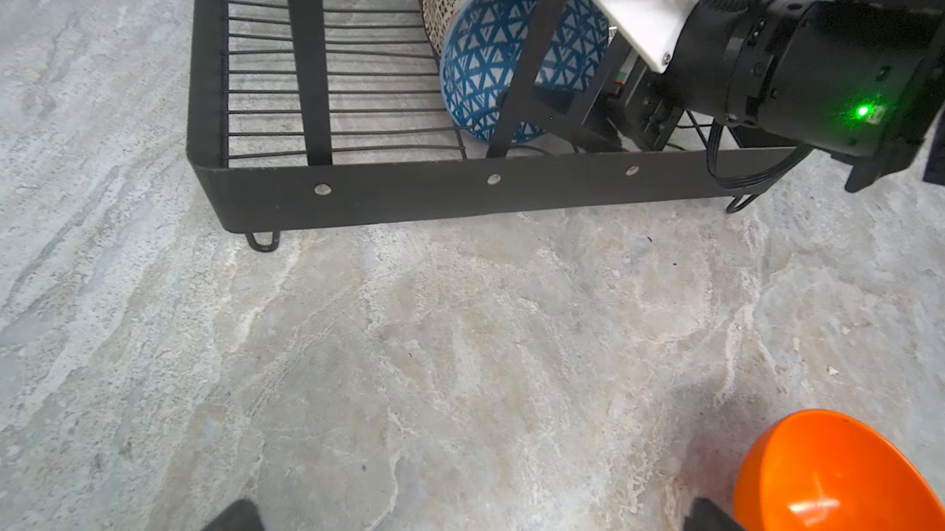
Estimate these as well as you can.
Prompt: Camera directions only: what left/right, up/down and forward/back move takes the dish rack @ [325, 139] to the orange bowl @ [835, 500]? Round it.
Response: 27 centimetres to the right / 18 centimetres down / 4 centimetres forward

Prompt: Would the gripper's fingertips be past the blue bowl @ [489, 26] after a 19 centimetres push forward?
Response: no

Prompt: Horizontally in the photo, is the path from the blue bowl @ [489, 26] to the orange bowl @ [835, 500] to the right or to the left?
Response: right

Prompt: Tell me whether the dish rack @ [325, 139] needs to go down or up in the image to reach the blue bowl @ [489, 26].
Response: up

